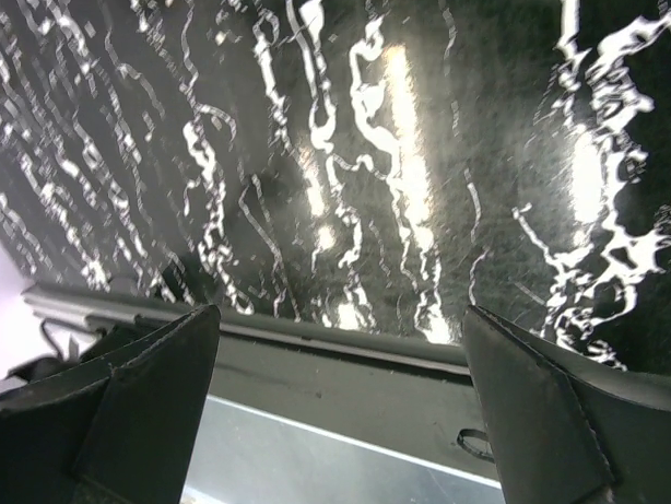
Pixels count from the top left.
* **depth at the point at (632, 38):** 20 centimeters.
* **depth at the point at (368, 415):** 45 centimeters.
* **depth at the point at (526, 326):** 30 centimeters.
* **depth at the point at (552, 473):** 9 centimeters.
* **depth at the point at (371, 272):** 35 centimeters.
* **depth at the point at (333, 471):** 55 centimeters.
